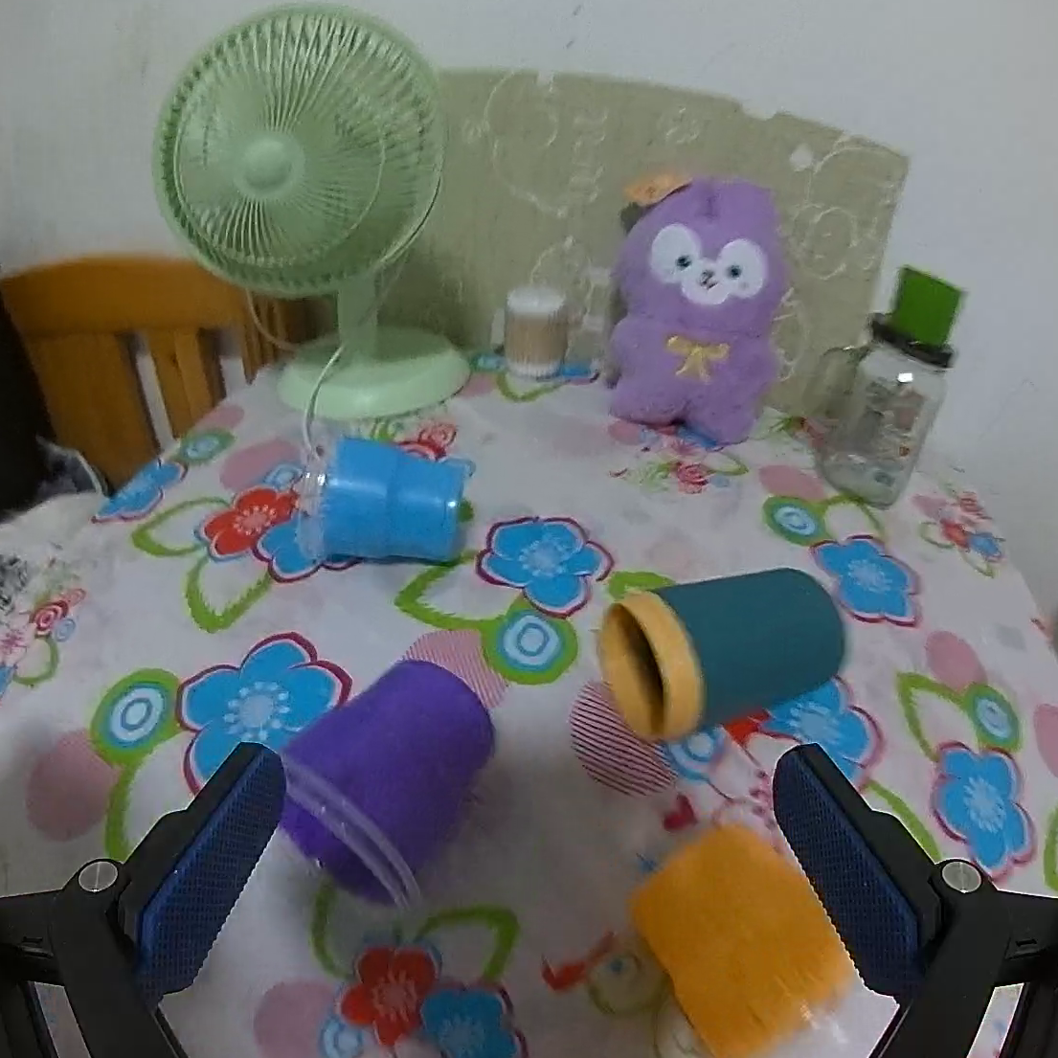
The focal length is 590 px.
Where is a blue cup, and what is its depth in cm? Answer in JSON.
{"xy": [386, 503], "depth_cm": 28.8}
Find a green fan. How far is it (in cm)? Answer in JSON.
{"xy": [301, 140], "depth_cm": 26.2}
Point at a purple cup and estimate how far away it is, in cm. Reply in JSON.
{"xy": [380, 775], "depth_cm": 16.7}
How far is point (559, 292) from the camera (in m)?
0.496
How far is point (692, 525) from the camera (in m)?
0.371
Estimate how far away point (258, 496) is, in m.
0.367
